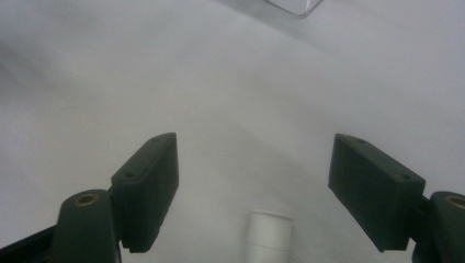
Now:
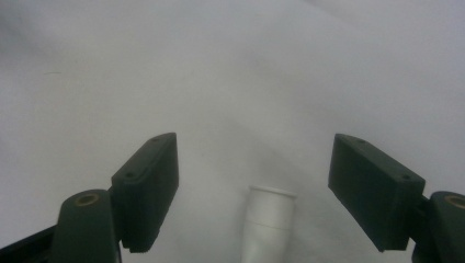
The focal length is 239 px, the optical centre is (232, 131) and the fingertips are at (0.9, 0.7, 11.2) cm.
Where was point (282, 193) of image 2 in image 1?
[280, 216]
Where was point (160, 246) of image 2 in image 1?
out of view
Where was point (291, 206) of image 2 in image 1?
[289, 228]
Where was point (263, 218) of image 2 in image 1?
[263, 240]
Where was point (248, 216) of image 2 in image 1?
[249, 238]
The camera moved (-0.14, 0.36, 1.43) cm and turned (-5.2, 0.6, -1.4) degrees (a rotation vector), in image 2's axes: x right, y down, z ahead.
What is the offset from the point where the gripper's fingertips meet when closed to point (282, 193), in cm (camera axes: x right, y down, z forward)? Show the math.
Same point in image 1: (280, 216)
Lens distortion: small
Without the rotation = (280, 216) rotated by (5.2, -0.6, 1.4) degrees = (274, 193)
Shift in x = 274 - 282 = -8 px, too small to triangulate
Depth by eye ≈ 11.8 cm
Right of the camera = (x - centre x) * depth / focal length = (282 - 232) * 11.8 / 239 = 2.5 cm
Down from the camera = (y - centre y) * depth / focal length = (193 - 131) * 11.8 / 239 = 3.1 cm
From the fingertips = (right, down, depth) - fingertips = (2.5, 3.1, 11.8) - (0.9, 0.7, 11.2) = (1.6, 2.4, 0.6) cm
Between the fingers? no
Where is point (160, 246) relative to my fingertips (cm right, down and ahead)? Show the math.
Same point in image 1: out of view, so can't triangulate
Depth by eye ≈ 14.1 cm
Right of the camera = (x - centre x) * depth / focal length = (160 - 232) * 14.1 / 239 = -4.2 cm
Down from the camera = (y - centre y) * depth / focal length = (246 - 131) * 14.1 / 239 = 6.8 cm
From the fingertips = (right, down, depth) - fingertips = (-4.2, 6.8, 14.1) - (0.9, 0.7, 11.2) = (-5.1, 6.1, 2.9) cm
Between the fingers? no
